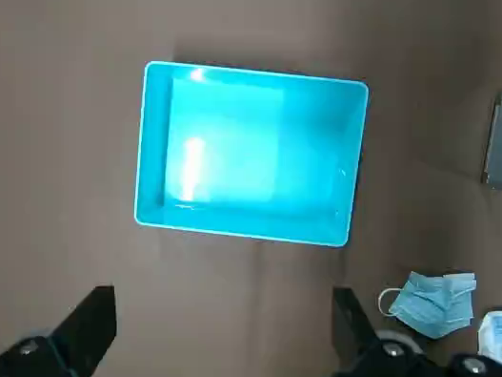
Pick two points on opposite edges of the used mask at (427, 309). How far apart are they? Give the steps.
True span ≈ 11.1 cm
Edge pixels: (427, 276), (427, 337)
Span in pixels = 337 − 276 = 61 px
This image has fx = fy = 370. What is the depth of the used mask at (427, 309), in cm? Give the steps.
Depth = focal length × true span ÷ span in pixels = 370 × 11.1 ÷ 61 = 67.3 cm
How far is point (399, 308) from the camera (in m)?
0.642
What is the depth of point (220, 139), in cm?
62.2
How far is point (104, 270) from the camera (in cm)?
64.8
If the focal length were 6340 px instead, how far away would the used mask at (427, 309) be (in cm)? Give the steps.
Depth = focal length × true span ÷ span in pixels = 6340 × 11.1 ÷ 61 = 1153.7 cm
